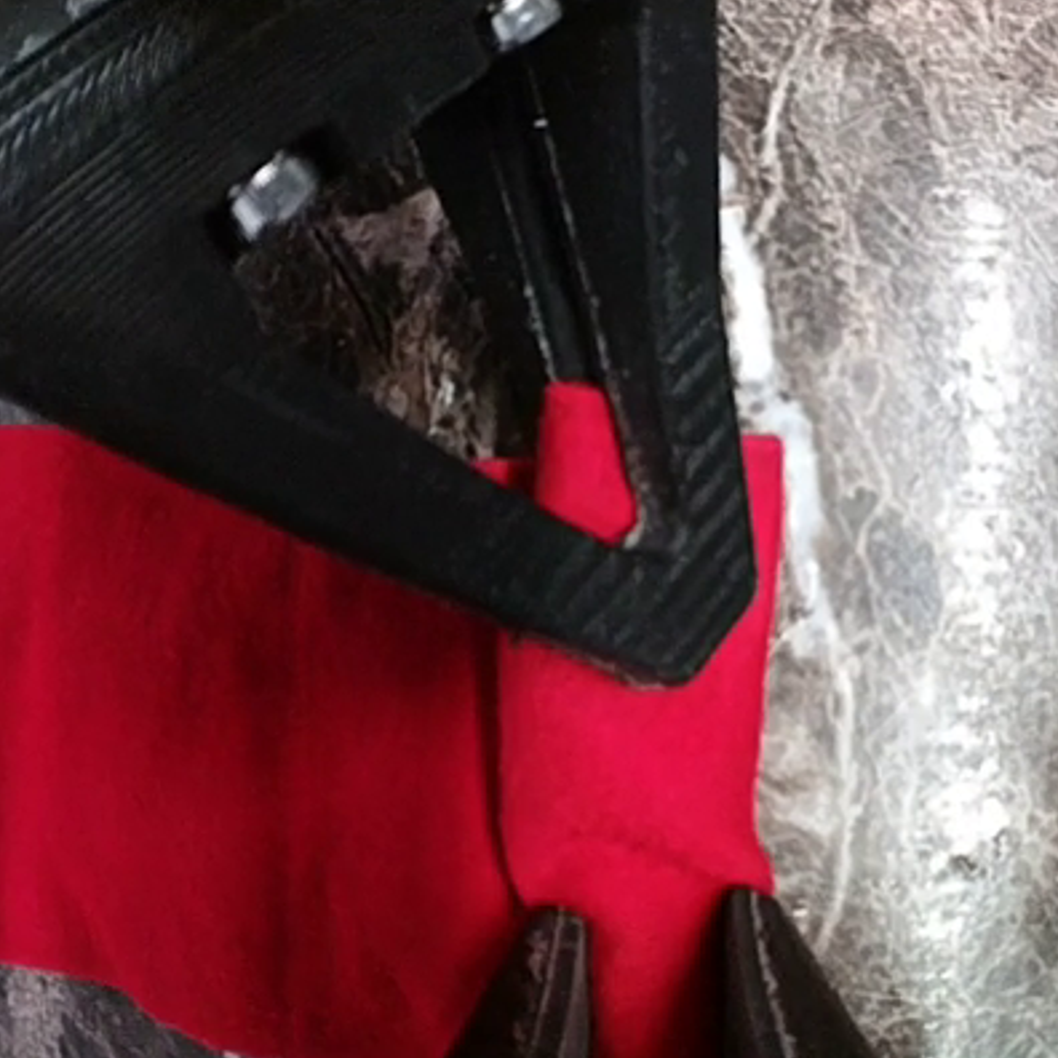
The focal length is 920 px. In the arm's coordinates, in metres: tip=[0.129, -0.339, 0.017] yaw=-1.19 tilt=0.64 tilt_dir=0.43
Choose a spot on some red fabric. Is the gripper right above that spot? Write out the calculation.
Red fabric: pixel (137, 746)
Going straight down, the gripper lands at: (655, 928)
Offset right in the image ≈ -0.066 m
Offset up in the image ≈ 0.018 m
Image right, in the arm's axes = (cos(yaw), sin(yaw)) = (cos(-1.19), sin(-1.19)) = (0.372, -0.928)
Image up, in the arm's axes = (-sin(yaw), cos(yaw)) = (0.928, 0.372)
Move = offset right · image right + offset up · image up = -0.066 · (0.372, -0.928) + 0.018 · (0.928, 0.372) = (-0.008, 0.068) m
Goal = tip + move = (0.129, -0.339) + (-0.008, 0.068) = (0.121, -0.271) m
Length of the move = √((-0.008)² + 0.068²) = 0.068 m
Lined up (within 0.02 m)? 0.068 ≥ 0.02, so no
